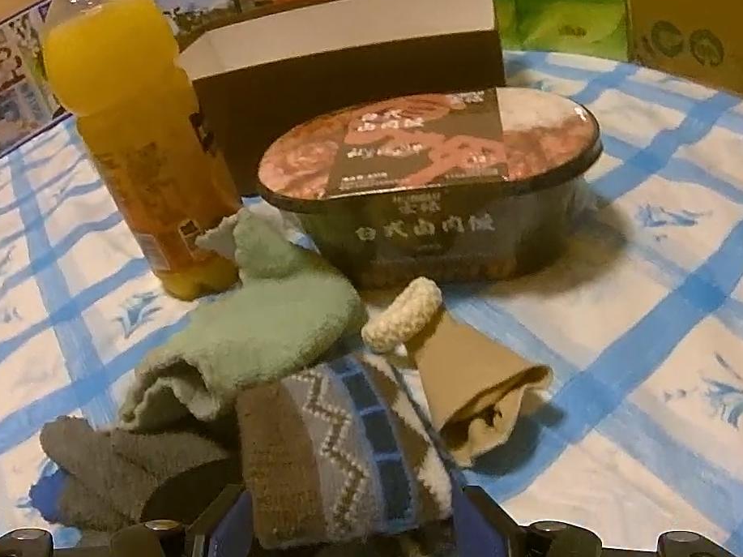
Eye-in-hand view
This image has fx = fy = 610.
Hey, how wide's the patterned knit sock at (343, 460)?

0.078 m.

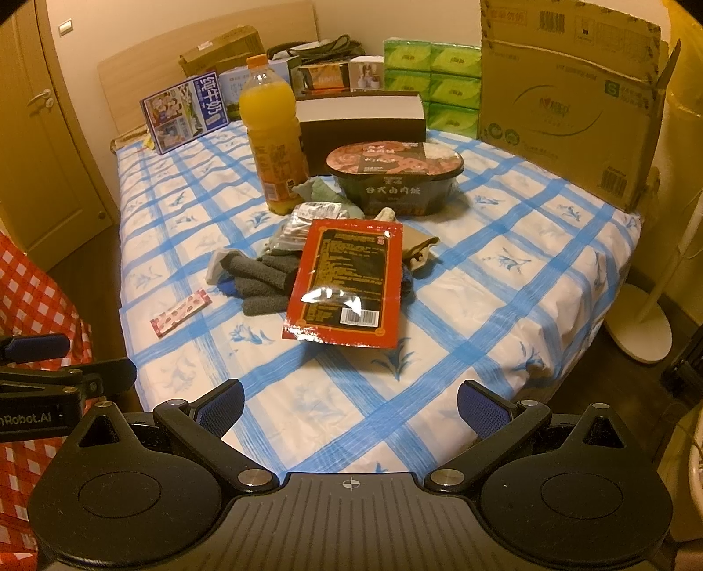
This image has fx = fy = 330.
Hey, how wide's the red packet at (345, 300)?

0.108 m.

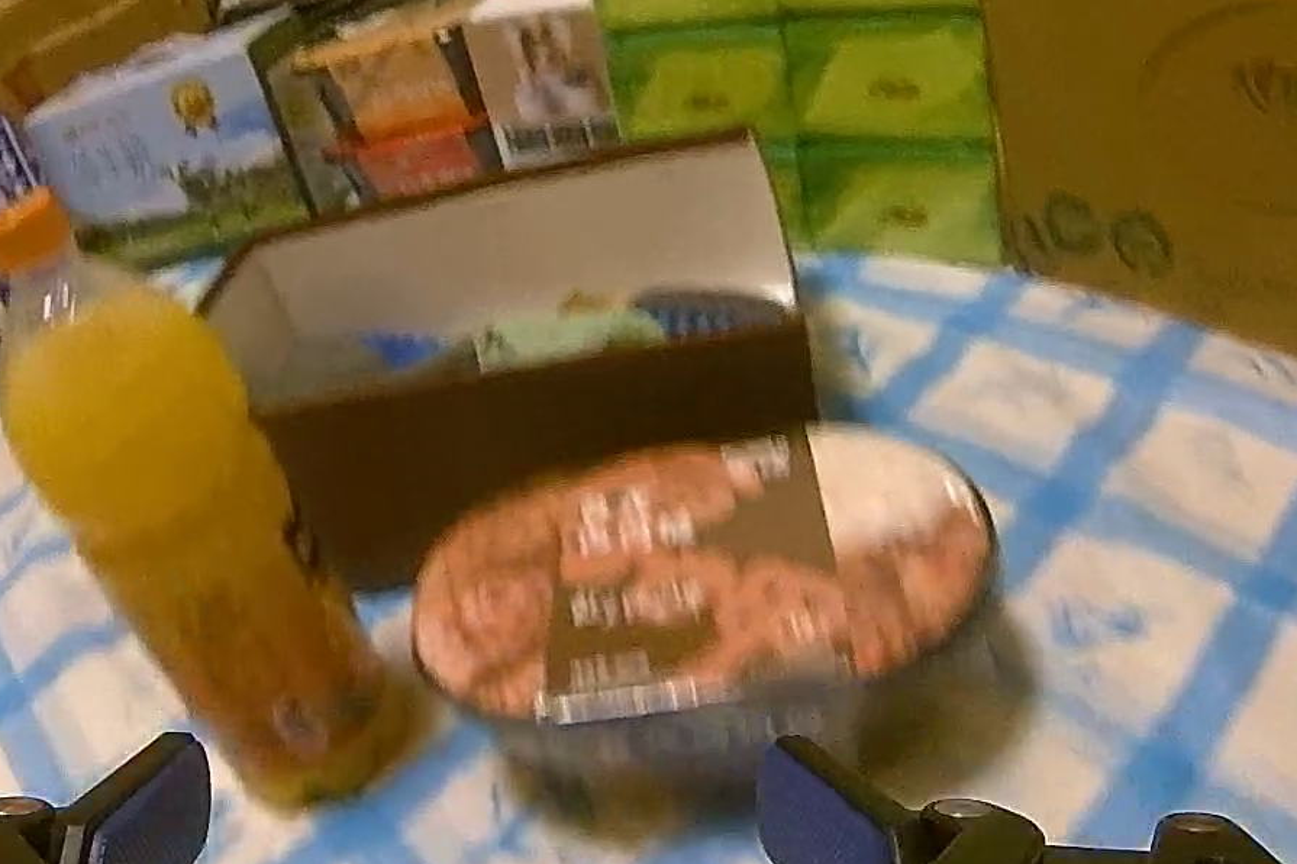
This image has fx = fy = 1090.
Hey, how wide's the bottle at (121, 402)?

0.080 m.

